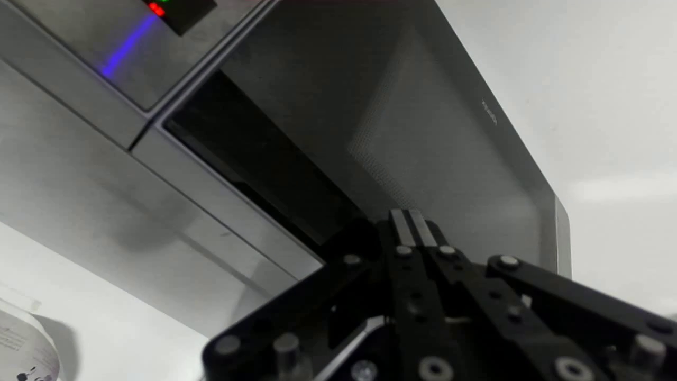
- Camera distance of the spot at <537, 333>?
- 3.4 in
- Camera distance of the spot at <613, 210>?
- 16.5 in
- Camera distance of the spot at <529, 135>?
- 14.9 in
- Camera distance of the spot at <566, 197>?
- 16.8 in
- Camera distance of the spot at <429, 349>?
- 3.1 in
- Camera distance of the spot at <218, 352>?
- 3.3 in
